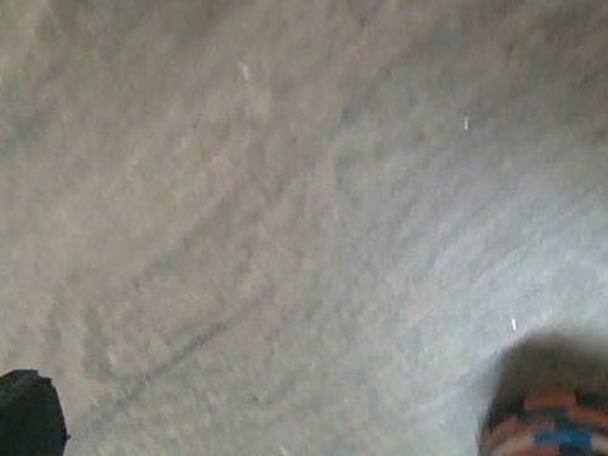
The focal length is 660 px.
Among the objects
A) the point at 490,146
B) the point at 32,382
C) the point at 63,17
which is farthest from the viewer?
the point at 63,17

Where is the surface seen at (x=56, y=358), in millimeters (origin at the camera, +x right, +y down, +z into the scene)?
(-67, 35, 188)

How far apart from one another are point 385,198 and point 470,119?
24 millimetres

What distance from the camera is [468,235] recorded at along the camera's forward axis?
0.412 ft

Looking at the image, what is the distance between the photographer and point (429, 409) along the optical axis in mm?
148

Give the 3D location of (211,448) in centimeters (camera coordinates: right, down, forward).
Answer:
(-2.4, 5.8, 18.0)

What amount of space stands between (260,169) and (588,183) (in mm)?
64

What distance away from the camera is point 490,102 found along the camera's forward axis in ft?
0.369

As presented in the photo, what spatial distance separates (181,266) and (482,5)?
0.292ft

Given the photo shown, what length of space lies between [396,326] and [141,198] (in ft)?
0.208

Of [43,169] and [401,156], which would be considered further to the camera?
[43,169]

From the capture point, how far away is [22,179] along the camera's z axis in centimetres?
16.2

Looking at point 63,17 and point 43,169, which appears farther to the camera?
point 43,169

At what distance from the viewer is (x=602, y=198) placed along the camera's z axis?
11.3 centimetres

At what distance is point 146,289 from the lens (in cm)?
16.4

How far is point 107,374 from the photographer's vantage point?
0.183m

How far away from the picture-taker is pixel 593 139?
0.109 meters

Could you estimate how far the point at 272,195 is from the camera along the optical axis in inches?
5.43

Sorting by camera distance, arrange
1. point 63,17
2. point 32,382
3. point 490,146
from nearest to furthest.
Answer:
point 32,382 → point 490,146 → point 63,17

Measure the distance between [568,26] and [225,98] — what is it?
0.066 meters

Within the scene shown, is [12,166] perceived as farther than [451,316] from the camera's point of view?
Yes

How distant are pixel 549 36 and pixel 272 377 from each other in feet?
0.328

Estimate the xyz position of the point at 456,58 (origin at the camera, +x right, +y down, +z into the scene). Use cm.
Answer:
(2.7, -3.0, 11.1)
